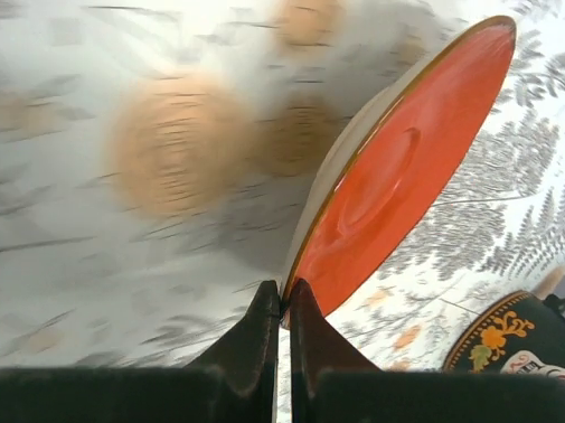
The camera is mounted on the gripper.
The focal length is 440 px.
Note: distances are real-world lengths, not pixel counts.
Distance of point (225, 300) relative to point (443, 326)? Roughly is fine. My estimate is 19 centimetres.
Need depth of point (205, 237) from the camera. Roughly is fine. Its depth is about 15 centimetres.
please estimate depth for point (225, 300)
Roughly is fine. Point (225, 300) sits about 18 centimetres away.
From the camera's point of view, which is nearer: point (443, 326) or point (328, 248)? Looks like point (328, 248).
What's the range from the camera to point (328, 133)? Roughly is fine. Its depth is about 16 centimetres.
